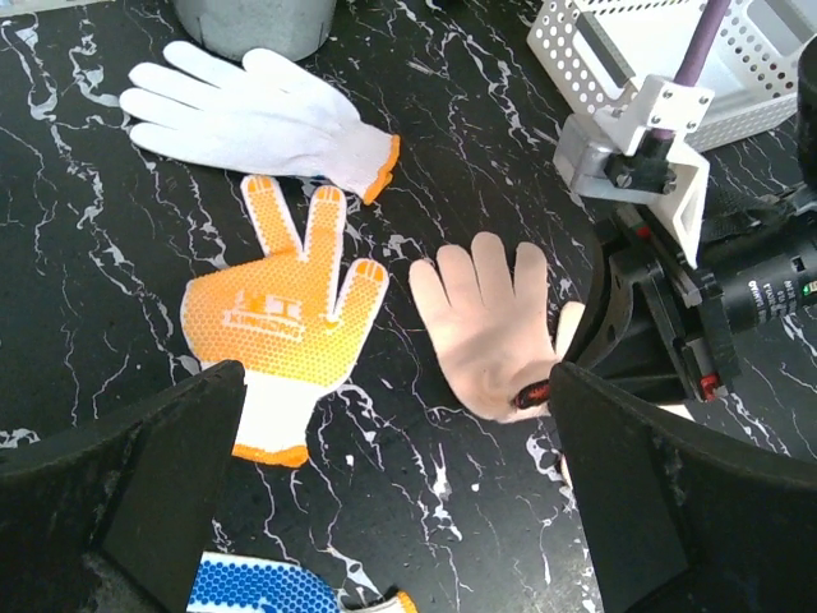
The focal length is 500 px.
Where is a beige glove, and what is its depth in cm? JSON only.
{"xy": [483, 316], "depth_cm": 39.9}
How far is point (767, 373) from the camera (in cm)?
45.3
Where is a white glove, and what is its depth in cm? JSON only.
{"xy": [268, 118], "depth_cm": 41.4}
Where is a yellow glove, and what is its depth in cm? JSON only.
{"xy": [264, 313], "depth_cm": 33.2}
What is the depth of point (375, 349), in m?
0.371
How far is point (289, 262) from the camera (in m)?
0.362
